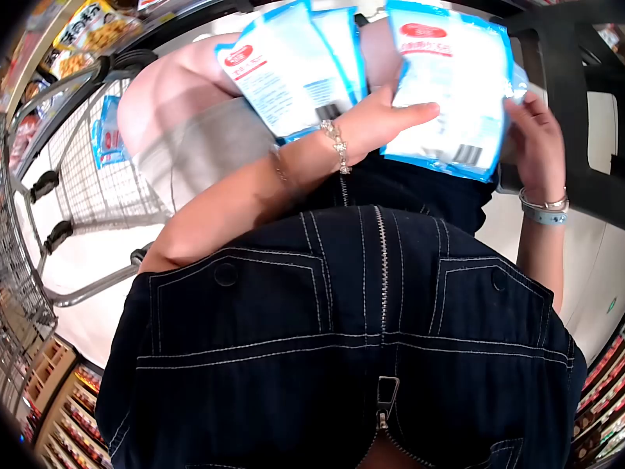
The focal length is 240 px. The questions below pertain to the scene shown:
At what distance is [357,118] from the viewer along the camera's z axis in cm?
18.8

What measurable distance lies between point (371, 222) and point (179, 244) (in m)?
0.173

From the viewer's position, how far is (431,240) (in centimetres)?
13.3

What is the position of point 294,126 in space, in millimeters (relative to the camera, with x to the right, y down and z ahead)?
(-26, -147, 307)

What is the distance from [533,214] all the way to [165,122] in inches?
16.54

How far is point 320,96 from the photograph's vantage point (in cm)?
26.0

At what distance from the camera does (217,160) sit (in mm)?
272

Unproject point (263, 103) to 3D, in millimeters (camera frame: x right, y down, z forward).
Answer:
(-64, -166, 272)

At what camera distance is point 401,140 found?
8.63 inches

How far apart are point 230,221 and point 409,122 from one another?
0.181m

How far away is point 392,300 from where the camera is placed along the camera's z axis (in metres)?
0.121

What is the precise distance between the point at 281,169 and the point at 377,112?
0.098m

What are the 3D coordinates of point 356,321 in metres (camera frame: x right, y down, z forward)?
(0.024, 0.047, 0.124)

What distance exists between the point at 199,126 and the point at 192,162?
4.5cm

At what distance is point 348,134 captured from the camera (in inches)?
7.50

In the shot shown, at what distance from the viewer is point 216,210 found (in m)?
0.197

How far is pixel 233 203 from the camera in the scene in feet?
0.658
